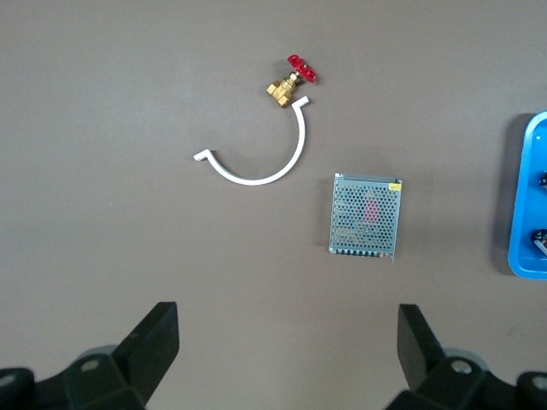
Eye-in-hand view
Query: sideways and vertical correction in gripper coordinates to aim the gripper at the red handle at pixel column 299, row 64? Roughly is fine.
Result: 1 cm to the left, 20 cm up
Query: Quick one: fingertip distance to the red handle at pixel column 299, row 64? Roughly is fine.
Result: 45 cm
